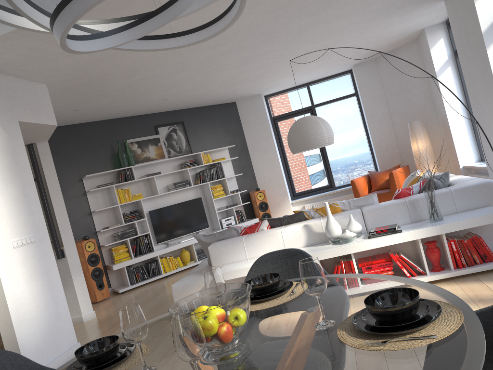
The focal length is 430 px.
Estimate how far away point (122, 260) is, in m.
7.356
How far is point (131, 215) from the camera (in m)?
7.543
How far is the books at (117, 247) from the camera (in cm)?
740.6
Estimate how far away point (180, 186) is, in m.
8.066
